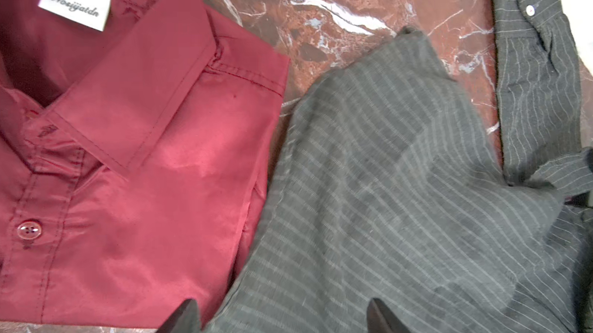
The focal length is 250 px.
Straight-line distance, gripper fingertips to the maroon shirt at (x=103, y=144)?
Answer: Approx. 142 millimetres
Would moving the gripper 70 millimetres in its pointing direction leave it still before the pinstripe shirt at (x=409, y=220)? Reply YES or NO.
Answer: YES
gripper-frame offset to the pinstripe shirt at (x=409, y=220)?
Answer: Right by 136 millimetres, down by 72 millimetres, forward by 150 millimetres
